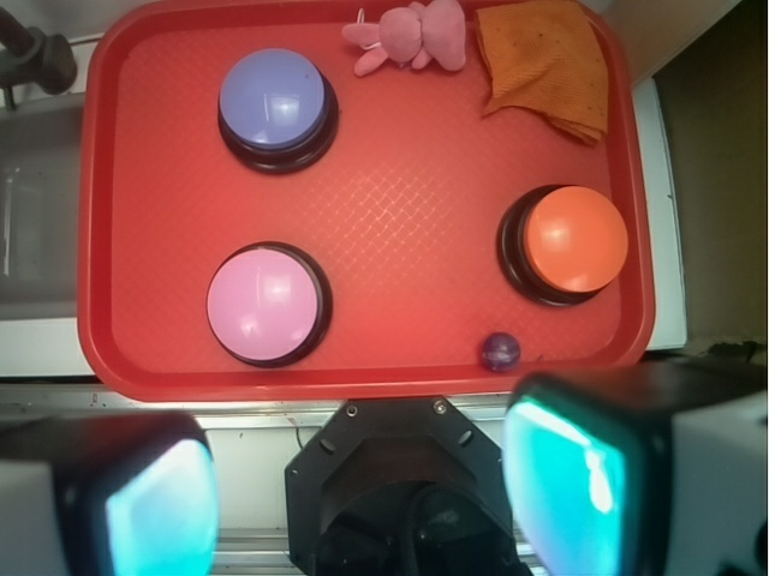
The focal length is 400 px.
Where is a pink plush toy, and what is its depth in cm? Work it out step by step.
Pixel: (409, 35)
Edges: (350, 41), (464, 34)
Apparent span = √((464 - 350)² + (41 - 34)²) = 114 px
True span ≈ 8.1 cm
Distance = focal length · true span / apparent span = 400 · 8.1 / 114 = 28.4 cm
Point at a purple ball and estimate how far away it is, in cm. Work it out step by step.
Pixel: (500, 352)
Edges: (480, 352), (520, 352)
Apparent span = 520 - 480 = 40 px
True span ≈ 2.6 cm
Distance = focal length · true span / apparent span = 400 · 2.6 / 40 = 26.0 cm
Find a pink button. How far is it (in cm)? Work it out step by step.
Pixel: (263, 305)
Edges: (222, 265), (301, 343)
Apparent span = √((301 - 222)² + (343 - 265)²) = 111 px
True span ≈ 6.5 cm
Distance = focal length · true span / apparent span = 400 · 6.5 / 111 = 23.4 cm
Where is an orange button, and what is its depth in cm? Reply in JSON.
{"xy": [576, 241], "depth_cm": 24.6}
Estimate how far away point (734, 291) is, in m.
0.245
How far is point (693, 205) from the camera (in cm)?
27.5
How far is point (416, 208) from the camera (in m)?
0.283
